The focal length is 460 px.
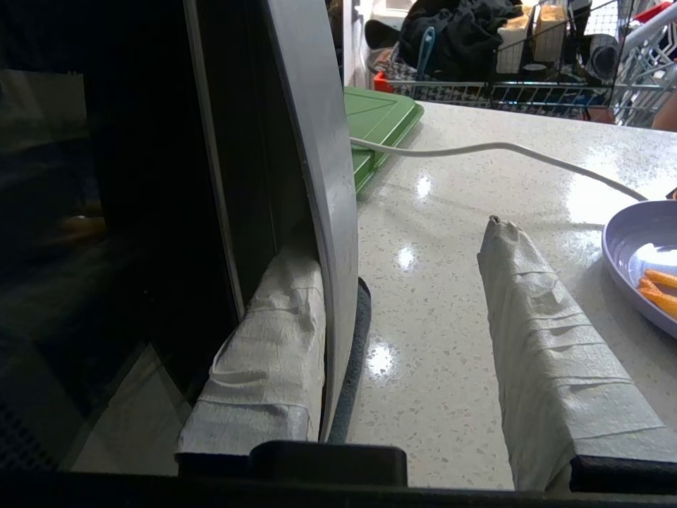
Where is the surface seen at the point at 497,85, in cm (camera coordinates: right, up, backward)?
(35.7, 37.9, -100.2)

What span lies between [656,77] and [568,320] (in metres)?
1.12

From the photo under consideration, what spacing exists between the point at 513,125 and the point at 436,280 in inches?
13.72

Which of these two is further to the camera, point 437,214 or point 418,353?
point 437,214

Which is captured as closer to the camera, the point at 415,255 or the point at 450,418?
the point at 450,418

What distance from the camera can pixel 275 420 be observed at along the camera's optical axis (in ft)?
0.24

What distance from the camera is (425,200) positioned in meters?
0.45

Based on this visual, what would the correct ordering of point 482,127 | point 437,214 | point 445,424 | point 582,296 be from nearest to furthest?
point 445,424 < point 582,296 < point 437,214 < point 482,127

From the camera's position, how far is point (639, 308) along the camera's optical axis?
312mm

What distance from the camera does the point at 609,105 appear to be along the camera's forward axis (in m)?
0.97

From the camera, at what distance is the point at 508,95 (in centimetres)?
101.1

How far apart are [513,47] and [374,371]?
95.3 centimetres

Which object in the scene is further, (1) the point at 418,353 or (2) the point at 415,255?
(2) the point at 415,255

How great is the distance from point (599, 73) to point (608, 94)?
6.3 centimetres

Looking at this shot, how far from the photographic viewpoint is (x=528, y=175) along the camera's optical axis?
0.49 meters

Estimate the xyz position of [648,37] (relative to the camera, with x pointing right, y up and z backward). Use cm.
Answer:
(67.7, 47.5, -94.7)

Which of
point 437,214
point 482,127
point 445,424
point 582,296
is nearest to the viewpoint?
point 445,424

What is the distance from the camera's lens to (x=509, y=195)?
46.0cm

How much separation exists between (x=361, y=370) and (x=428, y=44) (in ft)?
3.05

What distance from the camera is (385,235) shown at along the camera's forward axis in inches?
16.07

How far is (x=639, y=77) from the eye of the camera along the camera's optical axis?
37.01 inches

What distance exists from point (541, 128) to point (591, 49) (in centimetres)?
47.3

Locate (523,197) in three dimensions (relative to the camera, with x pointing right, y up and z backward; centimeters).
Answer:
(19.0, 5.7, -45.6)
